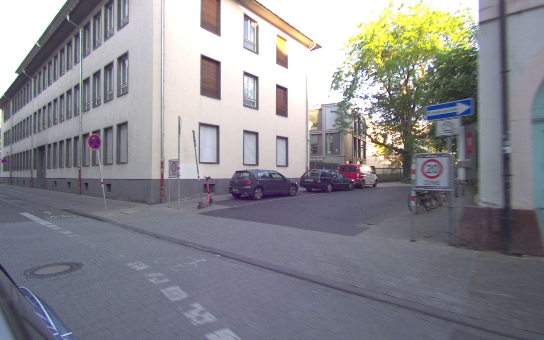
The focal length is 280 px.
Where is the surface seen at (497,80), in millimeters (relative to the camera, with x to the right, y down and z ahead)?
(3882, -1460, 4779)

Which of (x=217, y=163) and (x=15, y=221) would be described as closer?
(x=15, y=221)

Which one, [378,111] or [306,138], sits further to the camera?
[378,111]

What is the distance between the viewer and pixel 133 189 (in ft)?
44.5

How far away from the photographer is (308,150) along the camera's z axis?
2241cm

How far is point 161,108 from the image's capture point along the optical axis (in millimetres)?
12839

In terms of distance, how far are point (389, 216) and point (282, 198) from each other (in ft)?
21.6

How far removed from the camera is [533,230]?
446cm

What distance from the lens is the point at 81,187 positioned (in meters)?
18.5

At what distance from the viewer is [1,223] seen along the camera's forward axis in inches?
340

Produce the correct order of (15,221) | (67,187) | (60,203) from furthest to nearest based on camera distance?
(67,187) → (60,203) → (15,221)

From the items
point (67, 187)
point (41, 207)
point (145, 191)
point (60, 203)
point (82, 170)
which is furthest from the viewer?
point (67, 187)

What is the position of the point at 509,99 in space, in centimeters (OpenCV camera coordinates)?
(392, -110, 460)

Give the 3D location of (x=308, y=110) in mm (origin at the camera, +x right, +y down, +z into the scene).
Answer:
(3259, -4521, 22538)

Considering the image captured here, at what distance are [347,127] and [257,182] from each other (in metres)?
19.7

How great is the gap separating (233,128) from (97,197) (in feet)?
29.7

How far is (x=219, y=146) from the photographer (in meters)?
15.4

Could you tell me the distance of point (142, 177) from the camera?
42.5ft

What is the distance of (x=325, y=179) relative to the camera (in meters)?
17.5

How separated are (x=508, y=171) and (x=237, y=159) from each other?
13185 millimetres

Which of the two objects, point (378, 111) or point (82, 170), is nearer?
point (82, 170)

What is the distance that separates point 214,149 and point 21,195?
674 inches

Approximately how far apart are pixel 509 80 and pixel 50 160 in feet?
99.3
